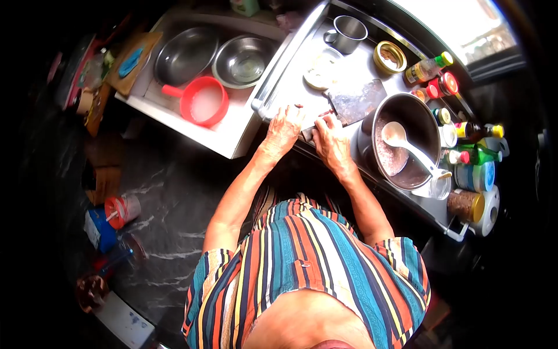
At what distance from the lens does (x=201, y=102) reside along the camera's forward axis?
0.676m

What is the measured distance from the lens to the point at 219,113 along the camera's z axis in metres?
0.633

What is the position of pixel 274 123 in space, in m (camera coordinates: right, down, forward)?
(-0.009, -0.109, 0.373)

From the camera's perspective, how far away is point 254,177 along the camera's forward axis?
0.357 metres

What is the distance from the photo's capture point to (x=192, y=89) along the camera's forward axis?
24.65 inches

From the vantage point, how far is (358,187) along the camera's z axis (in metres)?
0.358

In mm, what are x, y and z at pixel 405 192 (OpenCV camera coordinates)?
(395, 54, 451)

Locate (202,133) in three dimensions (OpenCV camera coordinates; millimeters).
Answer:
(-281, -153, 607)

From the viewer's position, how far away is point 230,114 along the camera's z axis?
70.1 centimetres

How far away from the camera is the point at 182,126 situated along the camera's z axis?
579 mm

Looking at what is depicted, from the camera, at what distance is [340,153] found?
35.6 centimetres

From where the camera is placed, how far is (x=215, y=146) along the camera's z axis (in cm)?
55.5
